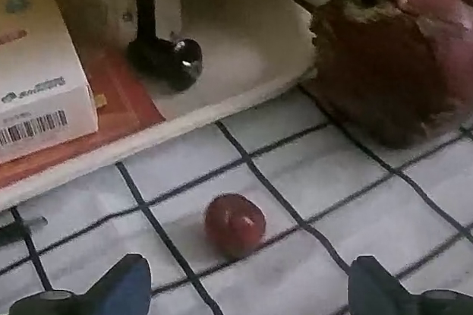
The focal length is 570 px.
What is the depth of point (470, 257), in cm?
18.8
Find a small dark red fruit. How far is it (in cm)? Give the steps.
Location: (235, 227)
Opposite edges: (211, 202), (256, 247)
Span in pixels = sqrt((256 - 211)**2 + (247 - 202)**2) = 64 px
True span ~ 2.2 cm
Depth = focal length * true span / span in pixels = 570 * 2.2 / 64 = 19.6 cm
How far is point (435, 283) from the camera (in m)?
0.181
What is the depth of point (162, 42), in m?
0.268
